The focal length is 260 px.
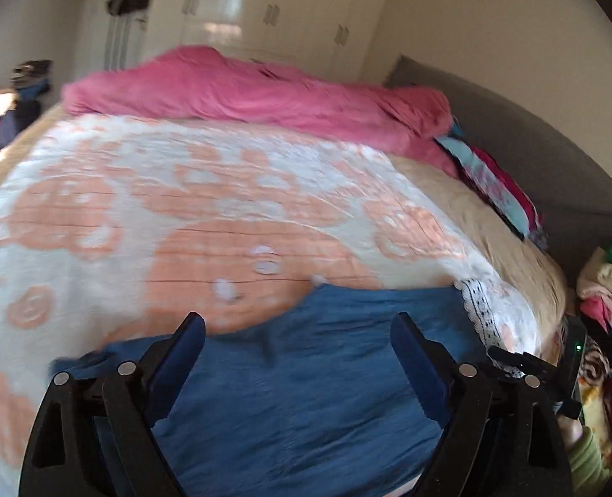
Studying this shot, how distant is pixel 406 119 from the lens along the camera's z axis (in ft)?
3.283

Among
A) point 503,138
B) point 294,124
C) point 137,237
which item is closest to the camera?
point 137,237

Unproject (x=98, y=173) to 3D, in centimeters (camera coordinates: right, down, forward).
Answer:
(-35.4, -13.0, 32.3)

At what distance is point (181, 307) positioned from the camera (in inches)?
8.93

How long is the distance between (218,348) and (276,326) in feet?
0.191

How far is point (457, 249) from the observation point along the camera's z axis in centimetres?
48.6

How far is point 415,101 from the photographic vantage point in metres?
1.090

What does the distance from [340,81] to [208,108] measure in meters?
2.469

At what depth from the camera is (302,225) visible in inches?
15.15

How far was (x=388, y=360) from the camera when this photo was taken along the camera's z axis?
9.43 inches

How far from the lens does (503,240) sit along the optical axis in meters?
0.664

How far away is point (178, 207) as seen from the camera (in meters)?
0.328

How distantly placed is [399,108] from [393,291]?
3.402 ft

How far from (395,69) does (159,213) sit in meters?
2.322

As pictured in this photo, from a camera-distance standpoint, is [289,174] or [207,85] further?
[207,85]

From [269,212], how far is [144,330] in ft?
0.811

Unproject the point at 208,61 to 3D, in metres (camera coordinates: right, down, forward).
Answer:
(-0.523, -1.032, 1.073)

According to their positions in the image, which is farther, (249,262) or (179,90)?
(179,90)

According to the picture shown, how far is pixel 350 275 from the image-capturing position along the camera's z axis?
13.39 inches

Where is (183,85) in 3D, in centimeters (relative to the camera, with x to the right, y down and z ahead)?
(-34.2, -46.5, 56.3)

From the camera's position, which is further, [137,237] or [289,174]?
[289,174]

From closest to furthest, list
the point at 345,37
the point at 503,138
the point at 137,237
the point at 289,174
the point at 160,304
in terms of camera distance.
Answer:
the point at 160,304, the point at 137,237, the point at 289,174, the point at 503,138, the point at 345,37

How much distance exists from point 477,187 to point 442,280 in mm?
847
